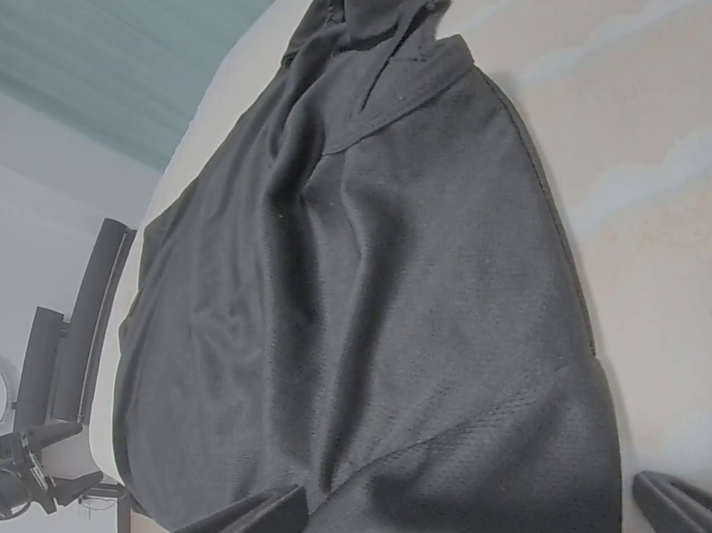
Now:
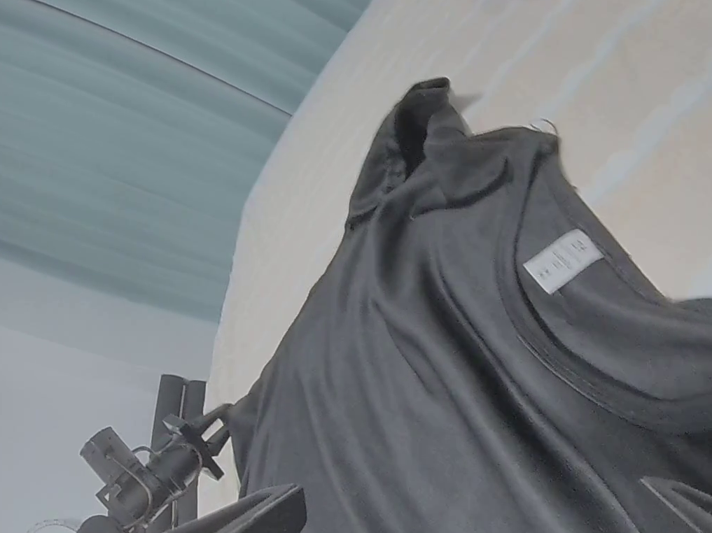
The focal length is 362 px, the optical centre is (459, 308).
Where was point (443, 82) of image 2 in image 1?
out of view
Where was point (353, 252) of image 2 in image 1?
[280, 85]
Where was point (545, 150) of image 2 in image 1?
[429, 7]
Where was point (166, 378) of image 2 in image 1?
[108, 223]
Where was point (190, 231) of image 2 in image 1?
[167, 77]
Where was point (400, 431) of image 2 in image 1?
[254, 221]
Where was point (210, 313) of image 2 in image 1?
[163, 163]
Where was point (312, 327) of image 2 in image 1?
[230, 148]
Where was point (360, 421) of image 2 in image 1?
[233, 219]
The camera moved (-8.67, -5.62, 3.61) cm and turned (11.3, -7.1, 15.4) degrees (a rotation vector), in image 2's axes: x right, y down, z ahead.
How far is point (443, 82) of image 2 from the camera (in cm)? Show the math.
Same point in image 1: out of view, so can't triangulate
Depth ≈ 24.8 cm
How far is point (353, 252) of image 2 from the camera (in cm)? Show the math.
Same point in image 1: (280, 85)
Lens distortion: too large to triangulate
Depth ≈ 33.6 cm
